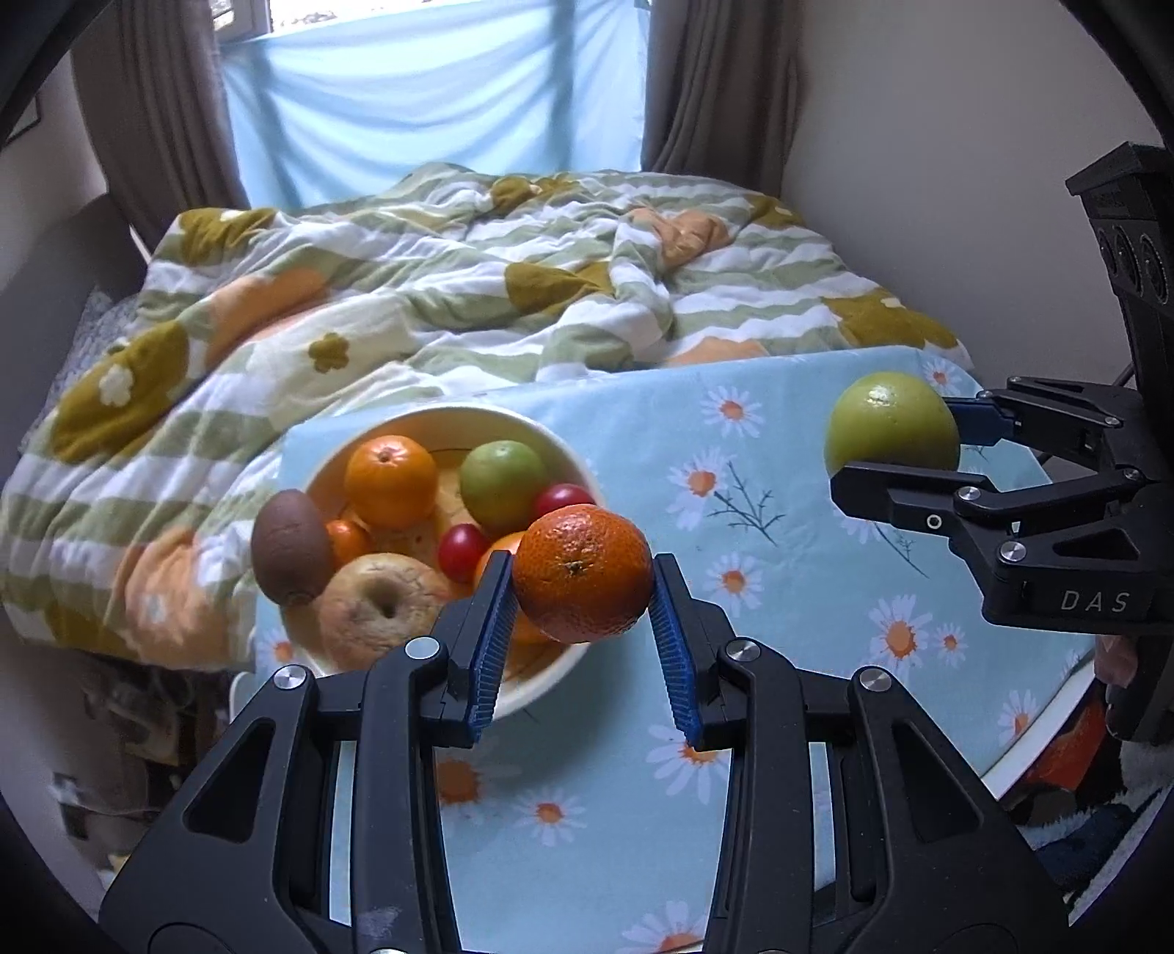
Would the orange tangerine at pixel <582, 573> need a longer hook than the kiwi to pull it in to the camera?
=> no
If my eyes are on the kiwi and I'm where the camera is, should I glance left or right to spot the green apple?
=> right
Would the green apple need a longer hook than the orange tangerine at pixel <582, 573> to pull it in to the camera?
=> yes
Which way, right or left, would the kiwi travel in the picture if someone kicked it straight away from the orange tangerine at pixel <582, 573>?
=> left
